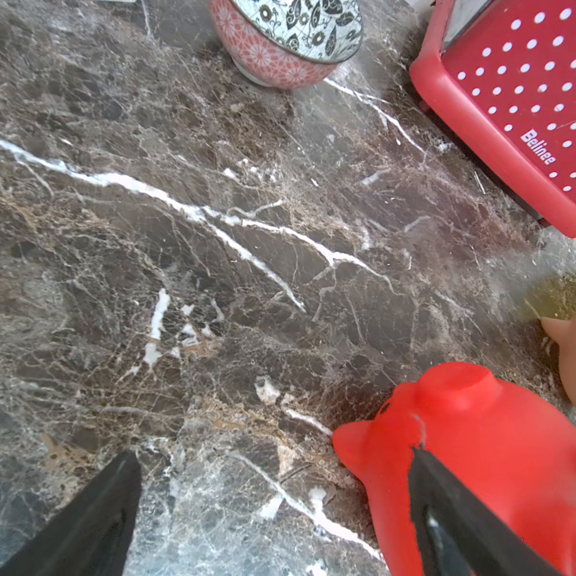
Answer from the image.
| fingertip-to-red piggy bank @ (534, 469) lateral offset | 4.0 inches to the right. |
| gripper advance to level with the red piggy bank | 0.7 inches. |
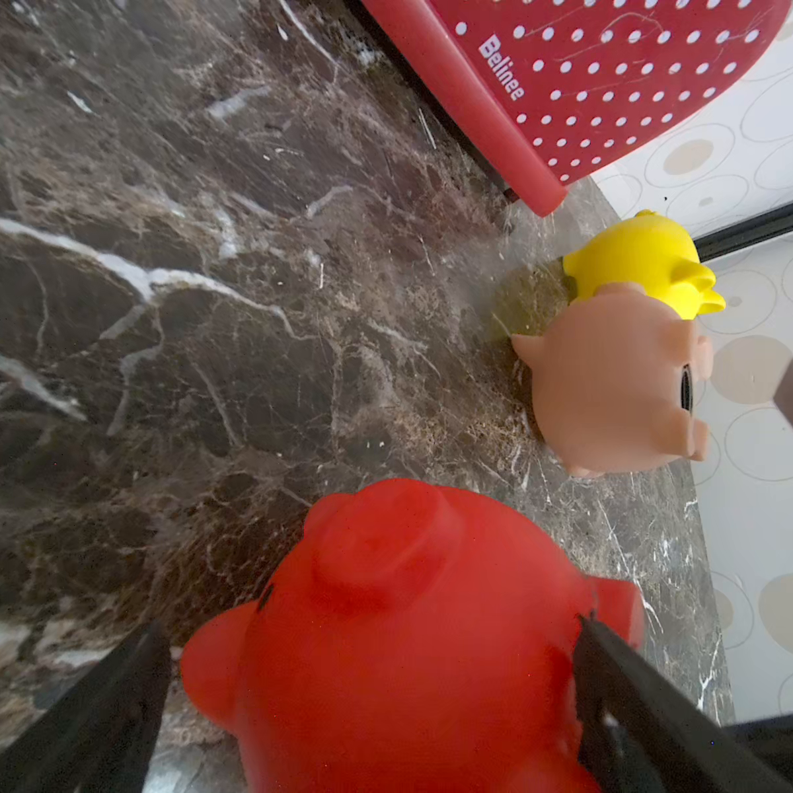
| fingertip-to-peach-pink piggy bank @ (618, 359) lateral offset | 6.0 inches to the right. |
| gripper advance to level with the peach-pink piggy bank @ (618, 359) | 7.4 inches. |
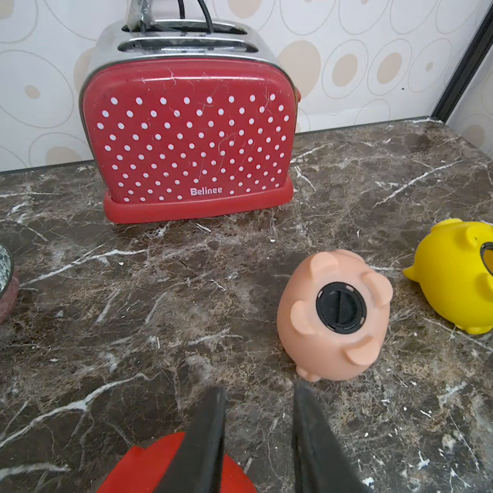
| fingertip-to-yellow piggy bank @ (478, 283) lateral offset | 8.8 inches to the right. |
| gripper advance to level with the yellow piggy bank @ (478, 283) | 6.7 inches. |
